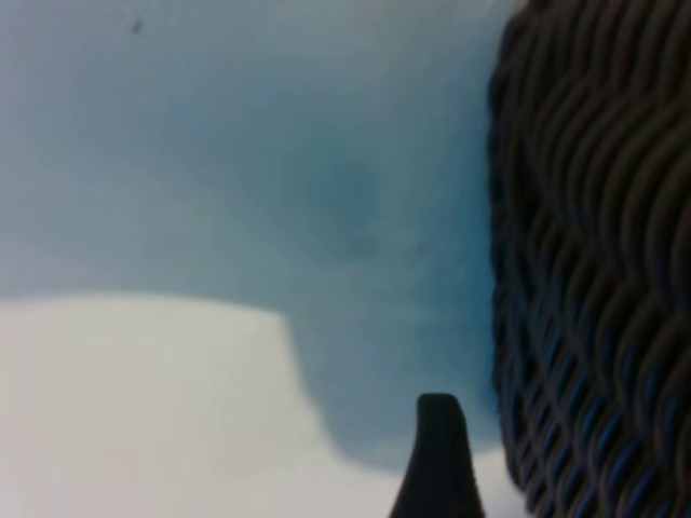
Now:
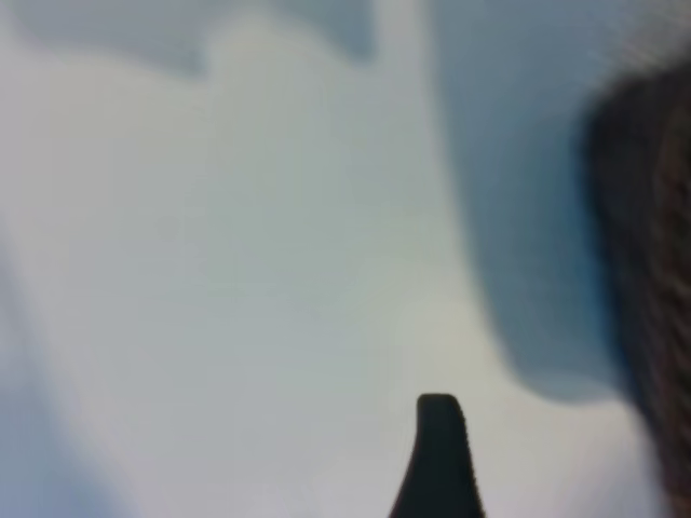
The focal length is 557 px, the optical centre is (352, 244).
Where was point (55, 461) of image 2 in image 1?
out of view
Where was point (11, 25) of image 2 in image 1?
out of view
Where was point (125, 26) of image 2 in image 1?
out of view
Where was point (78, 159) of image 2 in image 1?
out of view
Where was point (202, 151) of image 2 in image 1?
out of view
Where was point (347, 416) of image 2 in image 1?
out of view
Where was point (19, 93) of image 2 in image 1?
out of view
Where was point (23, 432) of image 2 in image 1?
out of view
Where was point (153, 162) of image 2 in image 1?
out of view
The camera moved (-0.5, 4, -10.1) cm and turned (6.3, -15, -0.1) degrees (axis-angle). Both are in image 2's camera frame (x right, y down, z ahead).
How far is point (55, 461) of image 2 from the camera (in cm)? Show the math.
Match in image 1: out of view, so can't triangulate
Estimated depth ≈ 25.3 cm
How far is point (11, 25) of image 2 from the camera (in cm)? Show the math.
Match in image 1: out of view, so can't triangulate
Estimated depth ≈ 19.0 cm
